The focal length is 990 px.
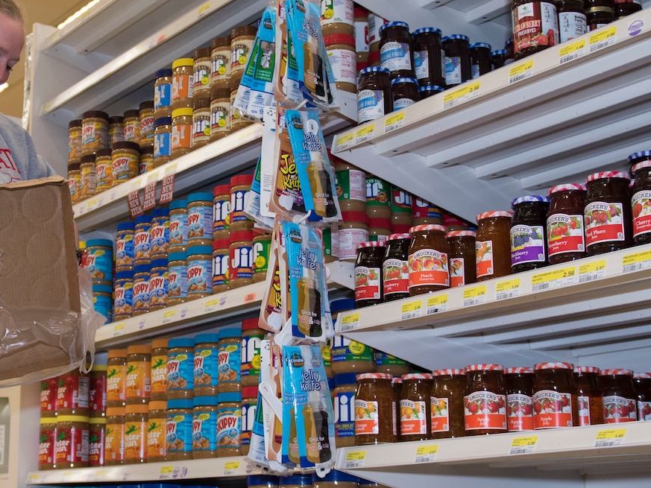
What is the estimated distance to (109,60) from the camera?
425 cm

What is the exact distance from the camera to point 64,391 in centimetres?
352

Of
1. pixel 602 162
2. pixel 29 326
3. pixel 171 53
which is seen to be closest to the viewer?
pixel 29 326

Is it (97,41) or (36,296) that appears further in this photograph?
(97,41)

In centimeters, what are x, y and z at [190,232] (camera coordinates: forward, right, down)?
(323, -45, -4)

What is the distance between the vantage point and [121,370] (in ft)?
11.1

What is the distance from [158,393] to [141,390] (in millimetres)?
108

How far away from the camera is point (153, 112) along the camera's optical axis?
3.66 meters

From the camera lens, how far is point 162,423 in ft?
10.3

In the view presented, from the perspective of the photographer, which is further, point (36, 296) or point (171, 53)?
point (171, 53)

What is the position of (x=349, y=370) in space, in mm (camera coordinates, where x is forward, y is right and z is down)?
(2644, 62, 342)

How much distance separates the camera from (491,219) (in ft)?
7.92

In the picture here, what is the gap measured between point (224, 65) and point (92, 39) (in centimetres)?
103

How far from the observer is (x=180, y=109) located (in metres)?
3.35

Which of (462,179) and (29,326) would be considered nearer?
(29,326)

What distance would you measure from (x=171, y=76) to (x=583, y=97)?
164cm

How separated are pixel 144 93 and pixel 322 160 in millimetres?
1709

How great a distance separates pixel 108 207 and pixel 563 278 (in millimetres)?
2022

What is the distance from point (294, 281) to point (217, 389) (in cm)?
60

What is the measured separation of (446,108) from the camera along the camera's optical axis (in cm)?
243

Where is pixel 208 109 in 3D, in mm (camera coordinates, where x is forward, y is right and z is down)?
(3256, -388, -439)

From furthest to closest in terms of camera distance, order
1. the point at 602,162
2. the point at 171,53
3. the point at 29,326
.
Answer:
the point at 171,53 > the point at 602,162 > the point at 29,326

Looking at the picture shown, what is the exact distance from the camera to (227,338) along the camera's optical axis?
118 inches
